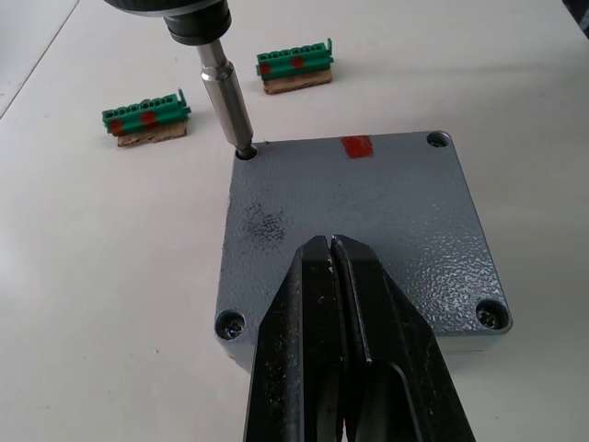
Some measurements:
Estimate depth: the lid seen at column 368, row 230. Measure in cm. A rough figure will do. Roughly 11 cm from the viewpoint.
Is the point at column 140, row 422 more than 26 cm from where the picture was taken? No.
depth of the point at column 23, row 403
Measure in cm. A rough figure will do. About 15 cm from the camera.
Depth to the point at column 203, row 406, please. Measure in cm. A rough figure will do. 14 cm or so.
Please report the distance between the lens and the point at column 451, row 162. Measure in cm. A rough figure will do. 12 cm or so.
